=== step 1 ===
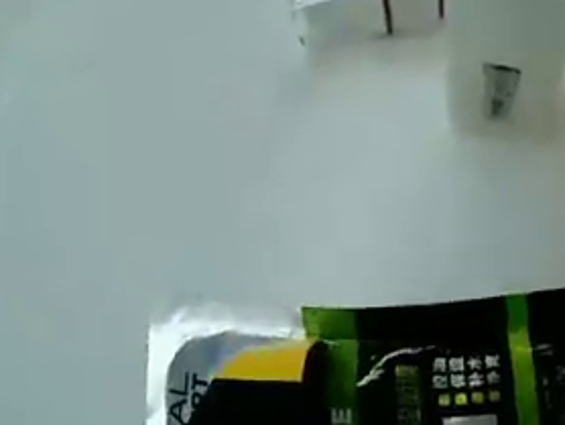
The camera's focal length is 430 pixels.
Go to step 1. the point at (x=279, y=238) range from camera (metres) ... 0.160
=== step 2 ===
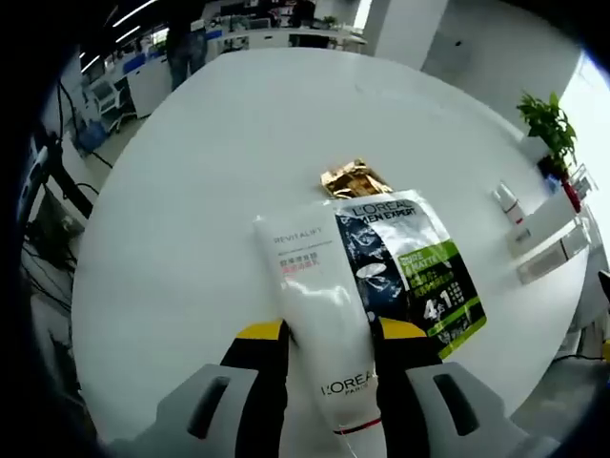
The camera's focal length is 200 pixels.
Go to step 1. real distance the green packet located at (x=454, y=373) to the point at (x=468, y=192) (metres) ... 0.072
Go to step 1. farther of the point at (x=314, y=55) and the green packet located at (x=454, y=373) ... point at (x=314, y=55)
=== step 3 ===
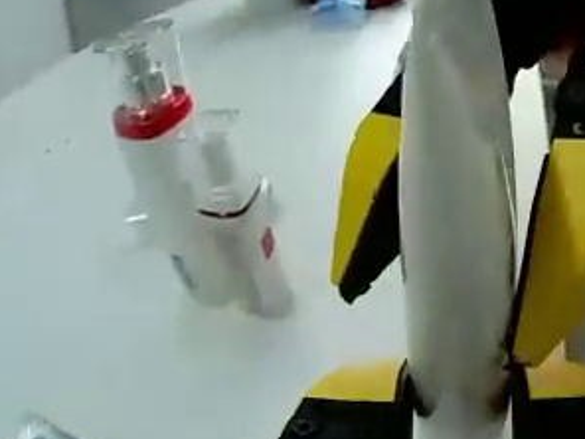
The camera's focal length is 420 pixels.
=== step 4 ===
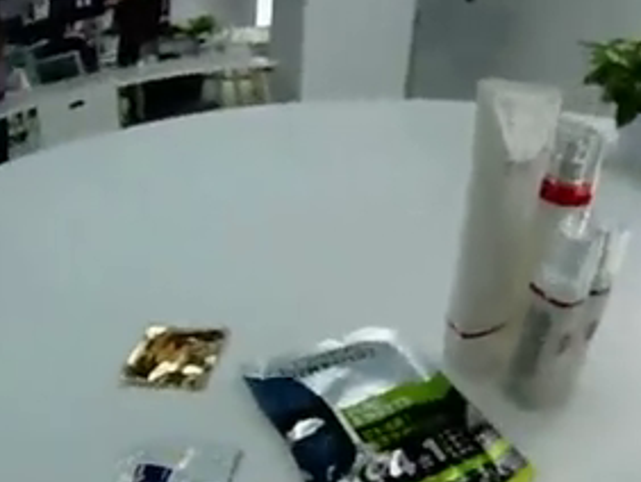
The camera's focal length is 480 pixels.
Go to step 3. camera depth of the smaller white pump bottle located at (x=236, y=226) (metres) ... 0.204
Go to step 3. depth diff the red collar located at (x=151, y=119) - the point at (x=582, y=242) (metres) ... 0.127
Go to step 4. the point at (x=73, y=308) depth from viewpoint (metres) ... 0.382
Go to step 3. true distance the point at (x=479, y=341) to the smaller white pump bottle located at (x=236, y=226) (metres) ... 0.141
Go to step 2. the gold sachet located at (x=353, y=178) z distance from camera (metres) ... 0.191
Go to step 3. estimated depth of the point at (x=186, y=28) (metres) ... 0.952
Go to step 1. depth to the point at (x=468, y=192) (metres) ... 0.140
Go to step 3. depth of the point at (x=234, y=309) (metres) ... 0.264
